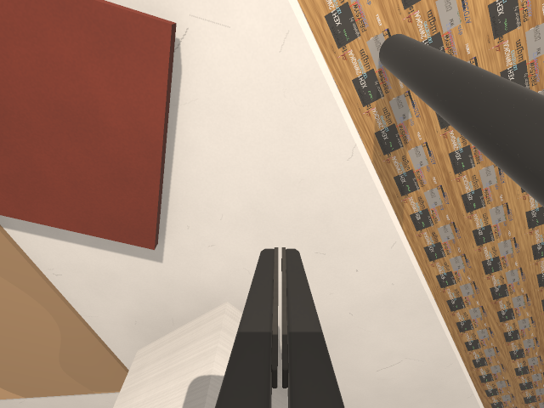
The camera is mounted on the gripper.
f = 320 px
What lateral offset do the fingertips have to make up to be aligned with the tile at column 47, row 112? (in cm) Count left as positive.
7.4
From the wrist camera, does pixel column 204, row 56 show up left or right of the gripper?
left
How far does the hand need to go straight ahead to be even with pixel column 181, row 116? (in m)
0.039
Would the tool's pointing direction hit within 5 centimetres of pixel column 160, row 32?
nope
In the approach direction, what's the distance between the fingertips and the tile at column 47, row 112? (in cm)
3.4
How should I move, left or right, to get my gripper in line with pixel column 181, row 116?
left
